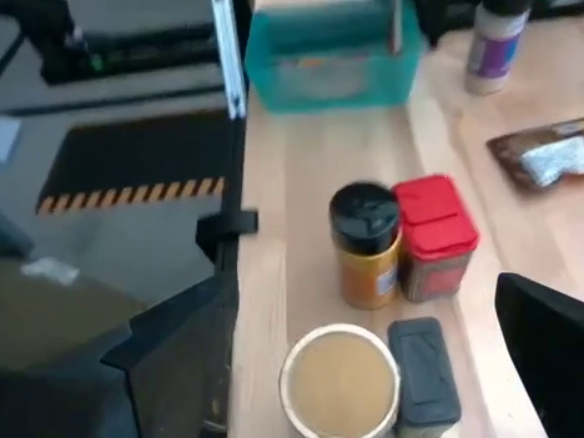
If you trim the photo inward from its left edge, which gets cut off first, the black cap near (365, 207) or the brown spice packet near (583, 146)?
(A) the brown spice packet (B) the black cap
(B)
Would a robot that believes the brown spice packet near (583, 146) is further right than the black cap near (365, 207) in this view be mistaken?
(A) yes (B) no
(B)
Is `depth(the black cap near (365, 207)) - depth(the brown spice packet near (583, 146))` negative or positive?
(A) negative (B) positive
(A)
